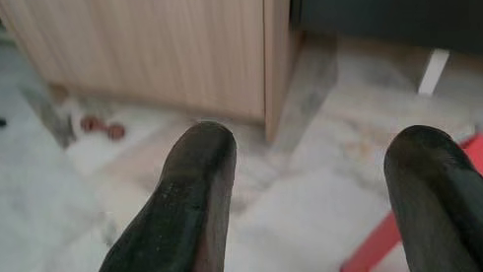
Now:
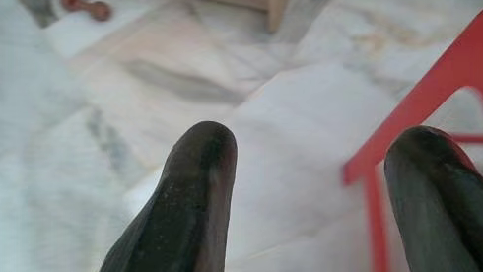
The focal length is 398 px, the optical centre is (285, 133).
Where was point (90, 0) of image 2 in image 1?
[106, 121]
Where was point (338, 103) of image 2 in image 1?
[331, 207]
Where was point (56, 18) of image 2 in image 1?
[76, 138]
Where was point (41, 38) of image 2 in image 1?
[63, 159]
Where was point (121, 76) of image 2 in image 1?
[134, 190]
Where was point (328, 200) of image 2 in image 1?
out of view
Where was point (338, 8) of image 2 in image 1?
[326, 118]
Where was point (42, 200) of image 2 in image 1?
out of view
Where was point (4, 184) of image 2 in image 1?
out of view
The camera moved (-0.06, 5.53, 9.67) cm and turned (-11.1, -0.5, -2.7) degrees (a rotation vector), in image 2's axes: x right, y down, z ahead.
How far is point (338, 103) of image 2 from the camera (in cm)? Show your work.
In image 1: (331, 207)
Lens distortion: small
Without the rotation = (331, 207) rotated by (11.1, 0.5, 2.7) degrees = (332, 131)
Shift in y = 131 - 103 = 28 px
Pixels from centre = 131 - 133 = -2 px
Depth = (focal length * move down - pixels from centre * move ahead) / shift = (398 * 5.53 - (-2) * 9.67) / 28 = (2200.94 - (-19.34)) / 28 = 2220.28 / 28 = 79.3 cm
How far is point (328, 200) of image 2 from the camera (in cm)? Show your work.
In image 1: out of view, so can't triangulate
Depth ≈ 67.7 cm
